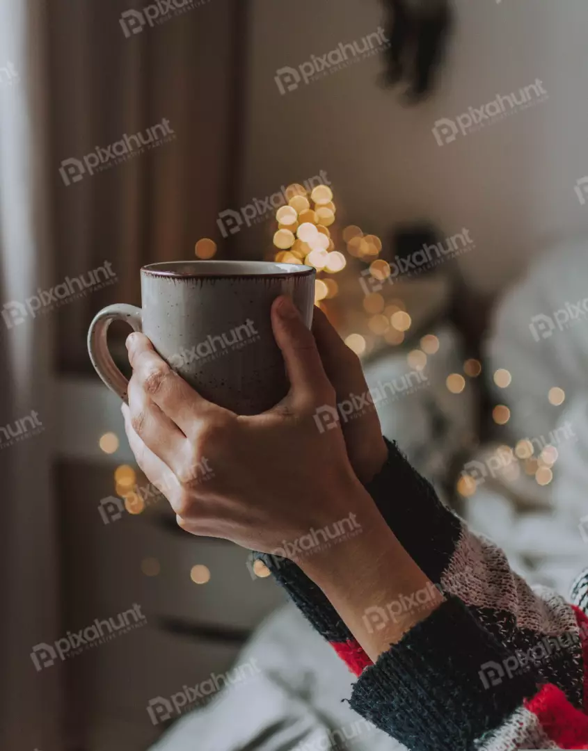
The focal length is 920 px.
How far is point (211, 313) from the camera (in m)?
0.470
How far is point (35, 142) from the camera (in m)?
0.699
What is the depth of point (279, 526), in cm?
47.8
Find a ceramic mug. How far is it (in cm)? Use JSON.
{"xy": [212, 328], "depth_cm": 47.3}
